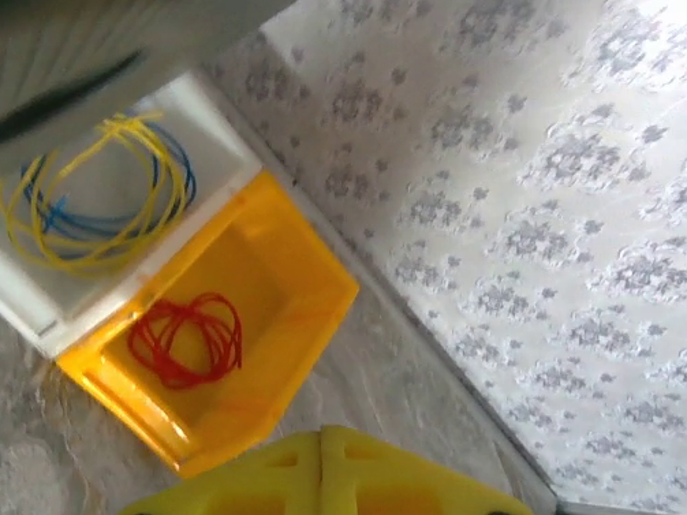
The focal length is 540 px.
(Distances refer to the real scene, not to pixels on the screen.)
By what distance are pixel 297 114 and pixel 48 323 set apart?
0.885ft

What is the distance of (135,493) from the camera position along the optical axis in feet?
1.149

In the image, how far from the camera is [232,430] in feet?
1.140

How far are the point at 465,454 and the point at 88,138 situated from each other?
482 mm

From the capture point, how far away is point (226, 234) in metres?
0.431

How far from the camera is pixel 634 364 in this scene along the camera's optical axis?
1.616 ft

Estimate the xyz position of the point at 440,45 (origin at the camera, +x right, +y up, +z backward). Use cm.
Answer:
(6.7, 14.7, -37.1)

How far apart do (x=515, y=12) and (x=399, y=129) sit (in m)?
0.126

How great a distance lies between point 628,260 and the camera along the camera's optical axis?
421mm

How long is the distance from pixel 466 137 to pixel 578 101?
8.2cm

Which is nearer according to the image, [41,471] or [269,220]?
[41,471]

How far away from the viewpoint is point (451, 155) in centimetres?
42.7

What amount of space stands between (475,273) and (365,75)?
20.9 centimetres

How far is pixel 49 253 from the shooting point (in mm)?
320

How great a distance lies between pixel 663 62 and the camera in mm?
318

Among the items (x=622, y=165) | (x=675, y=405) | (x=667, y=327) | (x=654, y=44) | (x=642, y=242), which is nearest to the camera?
(x=654, y=44)

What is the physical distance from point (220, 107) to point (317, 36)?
121mm

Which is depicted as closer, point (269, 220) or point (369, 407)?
point (269, 220)

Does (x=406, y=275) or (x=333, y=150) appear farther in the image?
(x=406, y=275)

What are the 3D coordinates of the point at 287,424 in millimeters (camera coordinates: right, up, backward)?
(-47, -138, -441)

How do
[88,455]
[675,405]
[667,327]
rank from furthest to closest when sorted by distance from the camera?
[675,405] > [667,327] > [88,455]

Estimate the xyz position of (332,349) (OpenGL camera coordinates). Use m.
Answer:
(-0.011, -0.084, -0.491)

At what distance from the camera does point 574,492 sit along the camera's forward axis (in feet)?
2.259
